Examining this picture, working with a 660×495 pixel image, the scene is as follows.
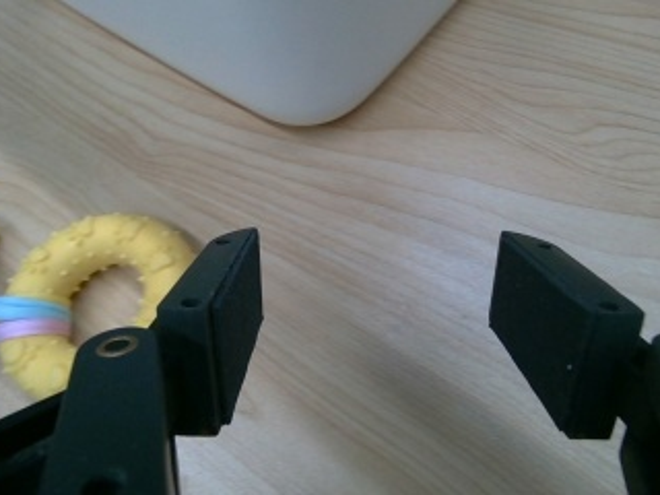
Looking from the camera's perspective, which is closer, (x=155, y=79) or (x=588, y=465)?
(x=588, y=465)

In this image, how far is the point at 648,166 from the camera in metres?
0.167

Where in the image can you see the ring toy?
[81,281]

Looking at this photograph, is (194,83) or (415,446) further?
(194,83)

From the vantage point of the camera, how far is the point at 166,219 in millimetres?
186

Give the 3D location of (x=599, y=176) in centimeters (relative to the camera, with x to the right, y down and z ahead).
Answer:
(10.3, -2.7, 16.7)

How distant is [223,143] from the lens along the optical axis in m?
0.199

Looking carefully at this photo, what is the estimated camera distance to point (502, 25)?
0.205 m

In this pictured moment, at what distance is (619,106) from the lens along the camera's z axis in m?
0.179

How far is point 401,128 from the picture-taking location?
7.41 inches

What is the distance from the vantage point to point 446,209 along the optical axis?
171 millimetres

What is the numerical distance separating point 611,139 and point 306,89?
0.398 ft

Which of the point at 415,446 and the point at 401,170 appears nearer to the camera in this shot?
the point at 415,446

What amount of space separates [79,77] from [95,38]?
0.093ft

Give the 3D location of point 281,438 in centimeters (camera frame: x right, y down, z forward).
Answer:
(-1.6, 6.2, 14.7)

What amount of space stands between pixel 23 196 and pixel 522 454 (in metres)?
0.225

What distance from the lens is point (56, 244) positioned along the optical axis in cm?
16.6

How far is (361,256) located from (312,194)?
34mm
